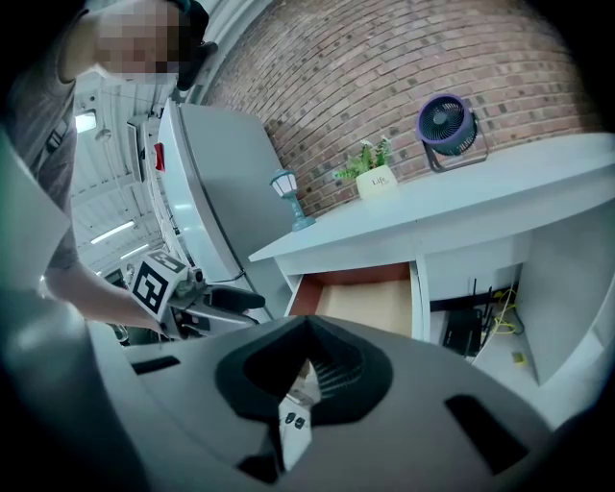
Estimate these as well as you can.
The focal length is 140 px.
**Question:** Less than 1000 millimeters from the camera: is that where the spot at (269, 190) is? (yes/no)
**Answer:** Yes

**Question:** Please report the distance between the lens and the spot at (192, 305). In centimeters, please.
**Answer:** 15.8 centimeters

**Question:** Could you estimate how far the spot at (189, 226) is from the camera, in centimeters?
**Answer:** 51.5 centimeters

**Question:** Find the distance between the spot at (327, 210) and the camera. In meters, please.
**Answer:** 0.829 meters

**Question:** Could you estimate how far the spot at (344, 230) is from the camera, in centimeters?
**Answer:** 18.8 centimeters

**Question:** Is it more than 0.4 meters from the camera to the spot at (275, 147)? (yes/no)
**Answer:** Yes

